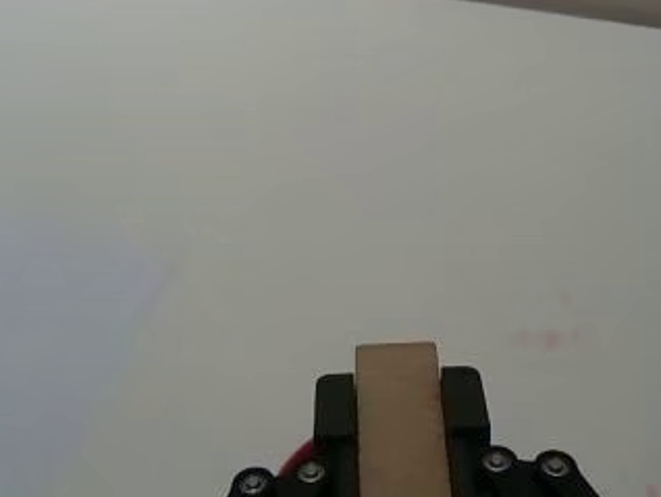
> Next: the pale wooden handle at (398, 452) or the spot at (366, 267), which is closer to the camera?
The pale wooden handle at (398, 452)
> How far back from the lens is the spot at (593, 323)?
251 millimetres
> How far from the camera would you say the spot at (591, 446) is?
222 millimetres
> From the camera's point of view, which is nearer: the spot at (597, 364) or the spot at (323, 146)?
The spot at (597, 364)
